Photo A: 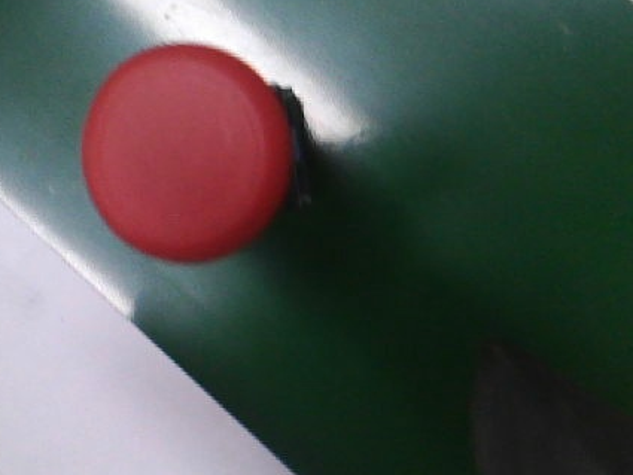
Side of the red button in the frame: left.
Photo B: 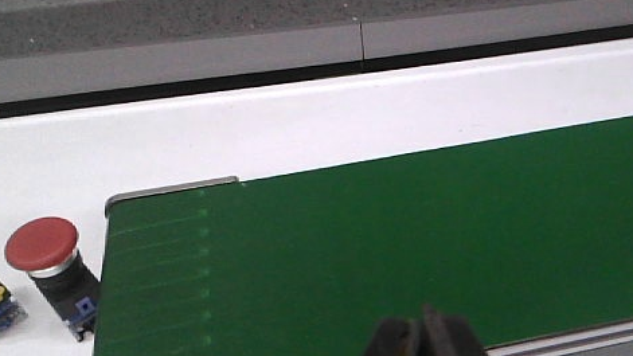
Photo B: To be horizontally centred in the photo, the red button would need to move right.
